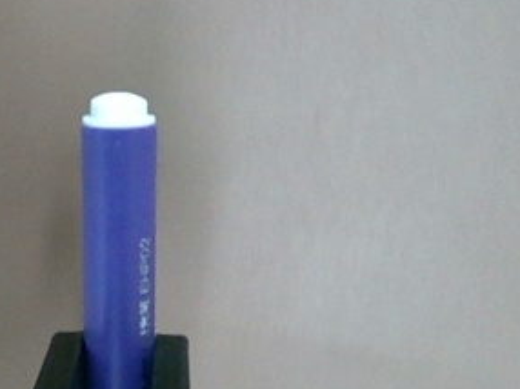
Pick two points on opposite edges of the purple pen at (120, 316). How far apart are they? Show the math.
True size ≈ 1.5 cm
Endpoints: (84, 316), (153, 316)
Apparent size = 153 - 84 = 69 px
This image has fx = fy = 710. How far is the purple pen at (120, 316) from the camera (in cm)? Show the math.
Distance = focal length × true size / apparent size = 710 × 1.5 / 69 = 15.4 cm
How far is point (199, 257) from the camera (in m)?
0.330
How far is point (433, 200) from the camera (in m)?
0.324
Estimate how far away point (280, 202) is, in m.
0.328
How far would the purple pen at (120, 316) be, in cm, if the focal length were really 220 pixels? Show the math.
Distance = focal length × true size / apparent size = 220 × 1.5 / 69 = 4.8 cm
